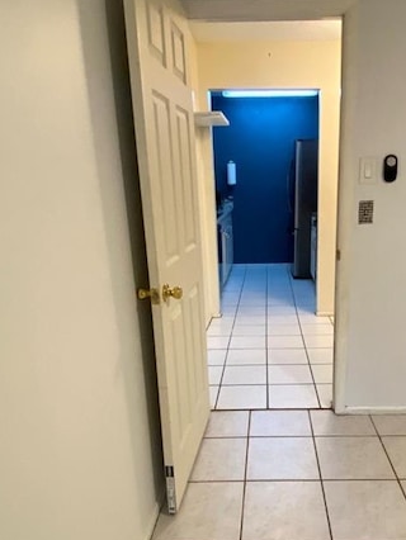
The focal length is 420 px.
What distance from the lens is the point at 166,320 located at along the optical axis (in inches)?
65.7

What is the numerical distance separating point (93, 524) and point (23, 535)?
37 centimetres

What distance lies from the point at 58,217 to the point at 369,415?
6.77ft

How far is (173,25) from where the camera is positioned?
1852 millimetres

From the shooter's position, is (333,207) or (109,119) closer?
(109,119)

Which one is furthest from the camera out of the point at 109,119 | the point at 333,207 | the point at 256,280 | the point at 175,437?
the point at 256,280

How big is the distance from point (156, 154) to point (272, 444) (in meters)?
1.56

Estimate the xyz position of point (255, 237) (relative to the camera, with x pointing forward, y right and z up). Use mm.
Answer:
(6564, 889, 480)

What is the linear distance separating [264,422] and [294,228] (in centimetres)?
350

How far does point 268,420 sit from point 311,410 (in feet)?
0.93

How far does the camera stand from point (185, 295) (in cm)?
197

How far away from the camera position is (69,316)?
114 centimetres

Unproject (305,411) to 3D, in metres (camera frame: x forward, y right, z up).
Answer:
(2.42, 0.64, -0.87)

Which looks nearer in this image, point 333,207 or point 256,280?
point 333,207

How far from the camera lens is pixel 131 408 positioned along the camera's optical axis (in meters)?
1.55

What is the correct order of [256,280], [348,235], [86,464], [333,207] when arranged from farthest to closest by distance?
[256,280]
[333,207]
[348,235]
[86,464]

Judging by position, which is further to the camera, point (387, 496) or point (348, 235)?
point (348, 235)

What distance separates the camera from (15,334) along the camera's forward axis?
0.92m

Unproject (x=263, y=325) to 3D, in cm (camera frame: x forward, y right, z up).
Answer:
(394, 61, -55)

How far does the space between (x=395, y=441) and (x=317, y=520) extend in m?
0.72

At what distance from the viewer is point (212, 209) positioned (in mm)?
4144

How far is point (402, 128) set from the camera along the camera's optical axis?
201cm

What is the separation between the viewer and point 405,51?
1952 mm
